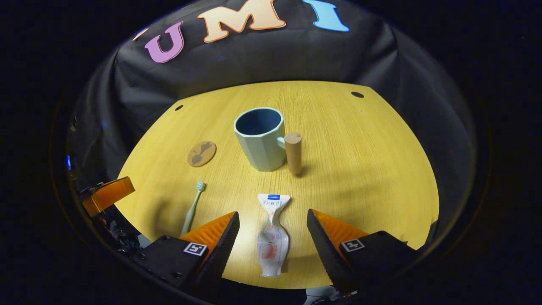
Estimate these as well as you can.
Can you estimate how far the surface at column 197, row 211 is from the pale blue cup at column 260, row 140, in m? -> 0.184 meters.
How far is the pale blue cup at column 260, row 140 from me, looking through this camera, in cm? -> 17.1 centimeters.
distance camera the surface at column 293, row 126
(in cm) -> 30.0 centimeters.
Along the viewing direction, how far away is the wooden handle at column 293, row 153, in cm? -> 16.6 centimeters.
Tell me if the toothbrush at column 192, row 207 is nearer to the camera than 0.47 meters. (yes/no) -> Yes.
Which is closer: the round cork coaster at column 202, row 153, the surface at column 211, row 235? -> The surface at column 211, row 235.
